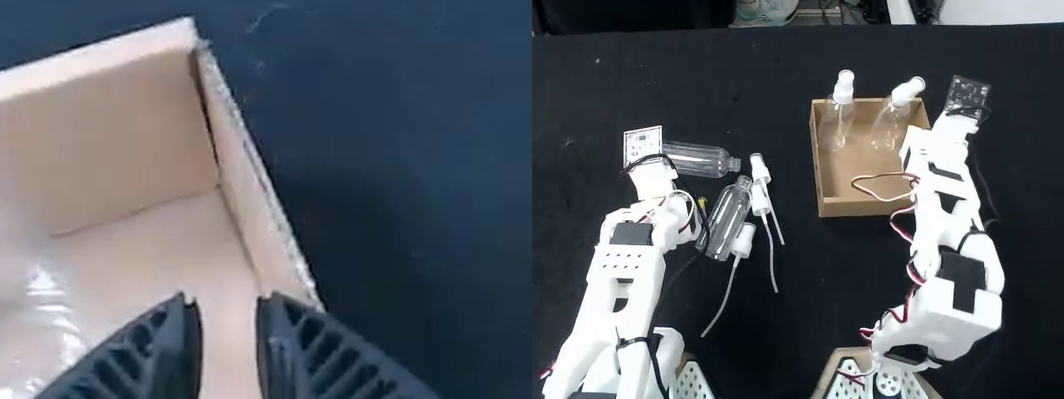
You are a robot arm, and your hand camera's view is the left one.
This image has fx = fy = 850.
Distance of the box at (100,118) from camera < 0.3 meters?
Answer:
Yes
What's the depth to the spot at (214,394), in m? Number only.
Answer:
0.169
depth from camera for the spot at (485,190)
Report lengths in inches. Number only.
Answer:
7.1
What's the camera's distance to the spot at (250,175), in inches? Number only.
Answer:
5.4
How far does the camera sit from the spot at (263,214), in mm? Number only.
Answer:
139
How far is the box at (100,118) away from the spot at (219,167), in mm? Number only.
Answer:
30
